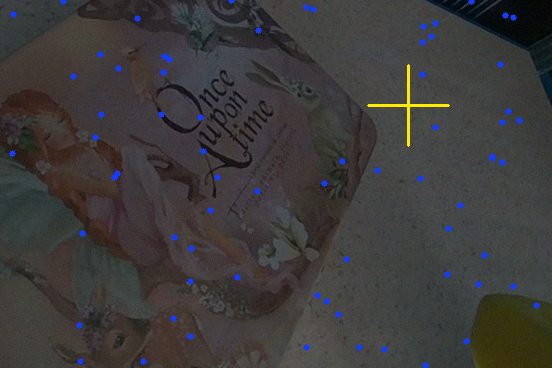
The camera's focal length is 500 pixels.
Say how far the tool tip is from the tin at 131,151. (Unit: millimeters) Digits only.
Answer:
139
